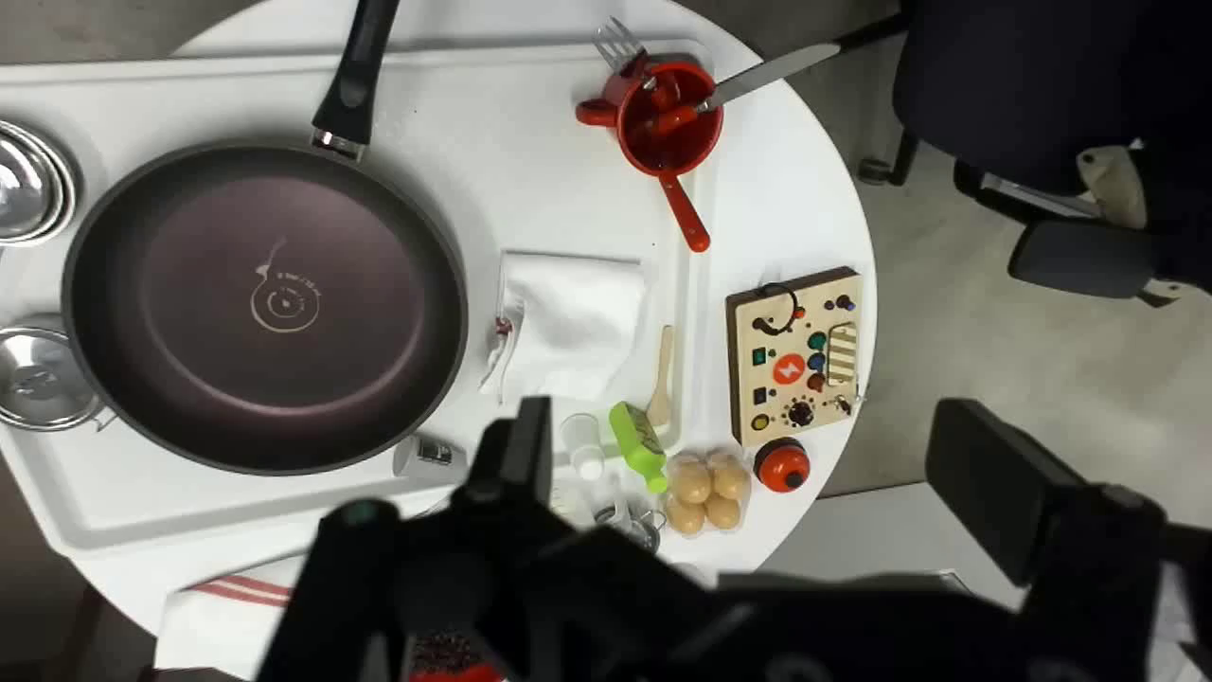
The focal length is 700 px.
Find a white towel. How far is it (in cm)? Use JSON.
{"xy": [570, 296], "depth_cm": 67.6}
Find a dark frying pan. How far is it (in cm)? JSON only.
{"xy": [267, 299], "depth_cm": 62.2}
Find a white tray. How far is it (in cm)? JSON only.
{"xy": [524, 173], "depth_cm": 63.2}
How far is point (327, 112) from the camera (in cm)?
52.8
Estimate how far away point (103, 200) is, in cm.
52.0
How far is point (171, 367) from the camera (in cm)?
62.7
